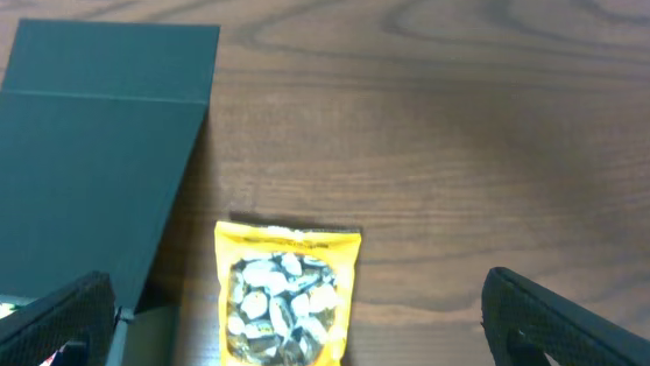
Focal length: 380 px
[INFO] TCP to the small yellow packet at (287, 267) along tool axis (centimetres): 14.5
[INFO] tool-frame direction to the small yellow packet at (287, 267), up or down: down
